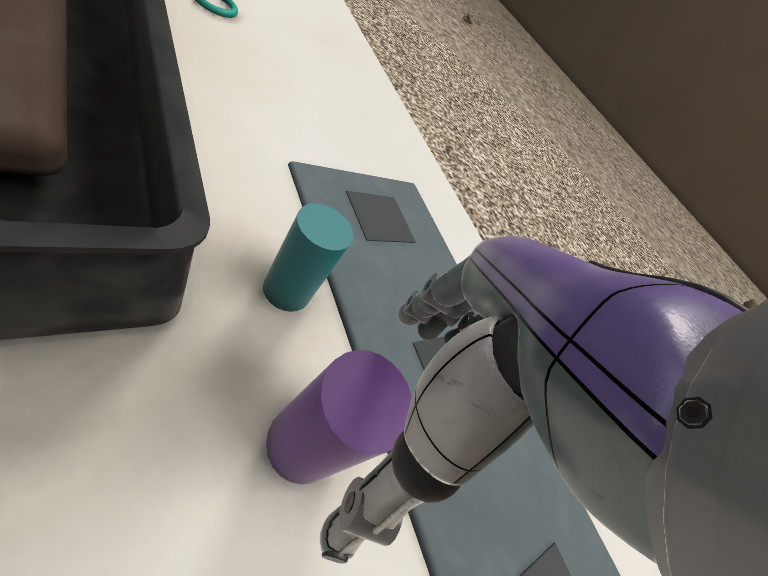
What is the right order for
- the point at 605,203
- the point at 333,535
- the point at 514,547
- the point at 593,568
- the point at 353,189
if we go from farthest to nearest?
the point at 605,203 > the point at 353,189 > the point at 593,568 > the point at 514,547 > the point at 333,535

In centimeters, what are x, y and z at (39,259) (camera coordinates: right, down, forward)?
(-15.7, -1.3, 16.2)

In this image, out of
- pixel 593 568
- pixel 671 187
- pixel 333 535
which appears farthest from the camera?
pixel 671 187

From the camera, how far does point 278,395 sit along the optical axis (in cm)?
26.9

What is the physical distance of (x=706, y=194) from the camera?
5.946ft

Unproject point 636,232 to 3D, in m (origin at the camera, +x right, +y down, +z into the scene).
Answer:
(0.771, -0.169, 1.090)

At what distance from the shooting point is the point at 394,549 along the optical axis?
252mm

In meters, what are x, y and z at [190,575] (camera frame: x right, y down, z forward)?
(-0.105, 0.155, 0.193)

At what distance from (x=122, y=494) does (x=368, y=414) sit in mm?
144

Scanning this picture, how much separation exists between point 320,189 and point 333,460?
0.31 m

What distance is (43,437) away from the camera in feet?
0.63

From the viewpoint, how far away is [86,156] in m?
0.28

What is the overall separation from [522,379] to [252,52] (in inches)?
23.64

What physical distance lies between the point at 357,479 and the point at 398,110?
66.4cm

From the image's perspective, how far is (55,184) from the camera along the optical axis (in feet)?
0.85

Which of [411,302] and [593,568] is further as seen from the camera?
[593,568]

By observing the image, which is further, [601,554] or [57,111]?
[601,554]

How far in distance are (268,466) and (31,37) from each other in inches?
13.28

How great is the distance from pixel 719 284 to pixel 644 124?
1175 mm

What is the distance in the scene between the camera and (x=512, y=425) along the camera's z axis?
85mm

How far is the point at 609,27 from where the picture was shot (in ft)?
6.95

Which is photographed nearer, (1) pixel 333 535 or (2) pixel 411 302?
(1) pixel 333 535

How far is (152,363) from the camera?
238mm
